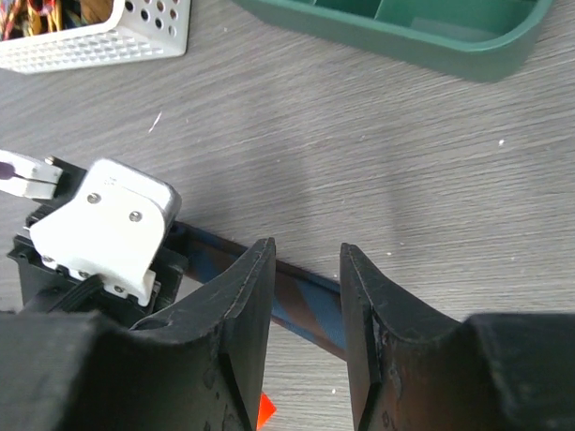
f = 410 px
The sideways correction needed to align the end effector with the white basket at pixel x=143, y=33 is 13.6 cm to the left.
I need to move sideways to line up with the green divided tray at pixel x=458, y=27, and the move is 9.9 cm to the right.
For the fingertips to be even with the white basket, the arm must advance 23.6 cm.
